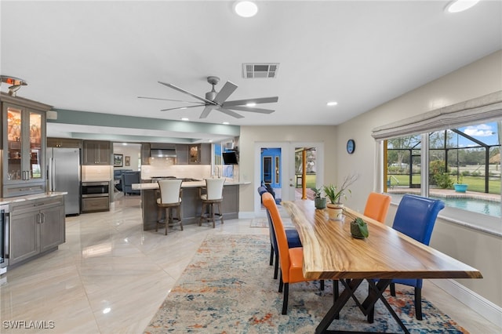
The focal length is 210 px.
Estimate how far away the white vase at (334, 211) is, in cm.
243.8
